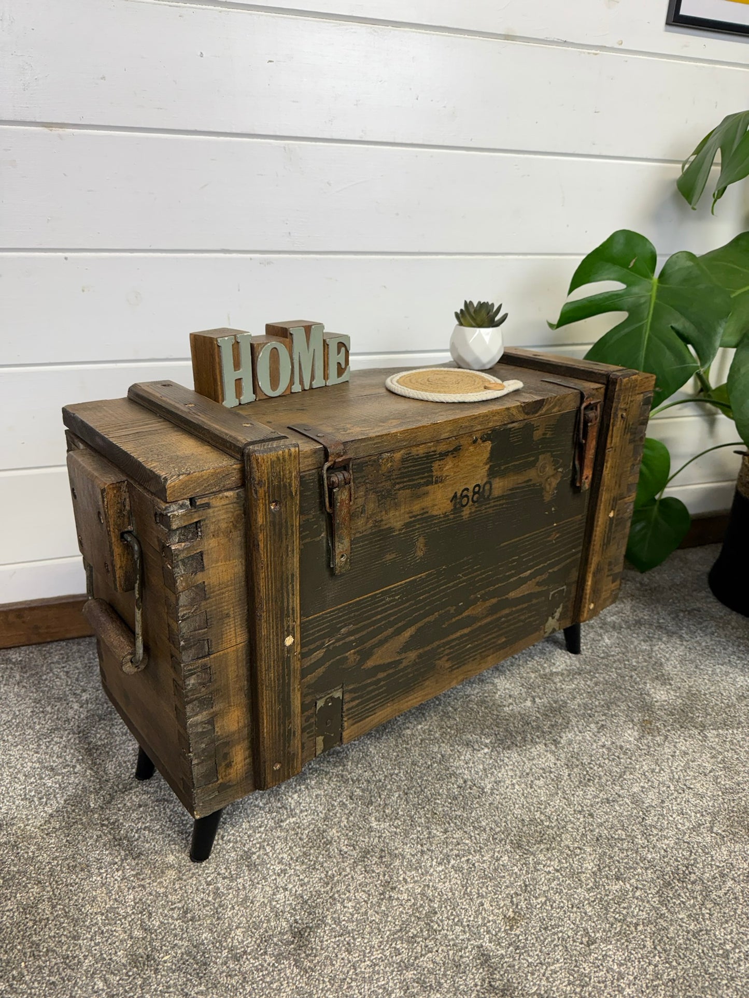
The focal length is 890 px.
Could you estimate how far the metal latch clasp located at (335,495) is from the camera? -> 100.0 cm
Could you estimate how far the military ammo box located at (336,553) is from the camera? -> 103.1 cm
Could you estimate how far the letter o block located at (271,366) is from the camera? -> 115.4 cm
